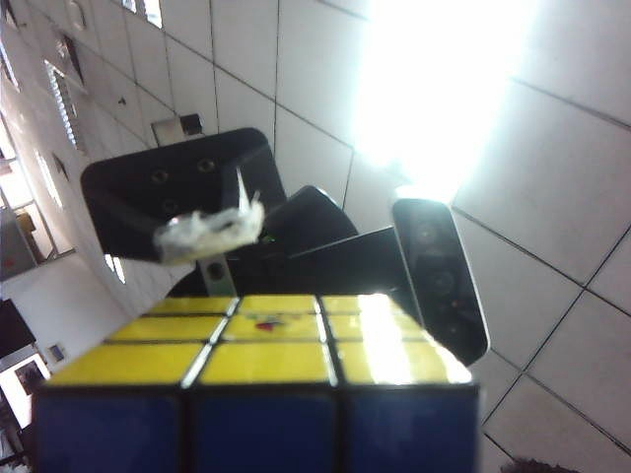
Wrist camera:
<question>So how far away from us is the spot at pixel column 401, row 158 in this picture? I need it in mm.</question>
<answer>Close to 1975 mm.</answer>
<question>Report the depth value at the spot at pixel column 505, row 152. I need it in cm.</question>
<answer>Around 161.9 cm.</answer>
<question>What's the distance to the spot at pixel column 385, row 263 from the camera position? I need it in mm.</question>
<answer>189 mm from the camera.</answer>
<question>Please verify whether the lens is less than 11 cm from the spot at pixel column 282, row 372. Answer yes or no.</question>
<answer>yes</answer>
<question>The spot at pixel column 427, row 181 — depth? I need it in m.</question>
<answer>1.932 m.</answer>
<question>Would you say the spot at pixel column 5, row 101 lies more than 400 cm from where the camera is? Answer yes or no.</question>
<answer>yes</answer>
